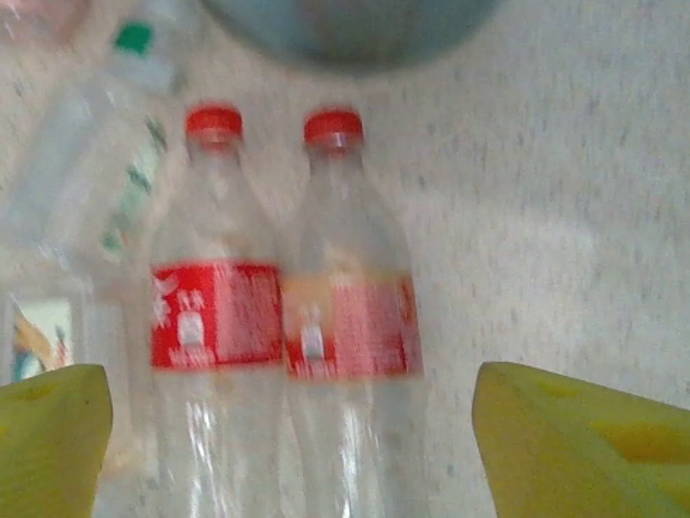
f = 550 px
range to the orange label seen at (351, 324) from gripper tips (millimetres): 138
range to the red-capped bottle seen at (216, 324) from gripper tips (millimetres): 146
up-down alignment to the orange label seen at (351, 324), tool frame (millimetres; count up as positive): -79
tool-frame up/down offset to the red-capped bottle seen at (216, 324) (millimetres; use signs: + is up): -84
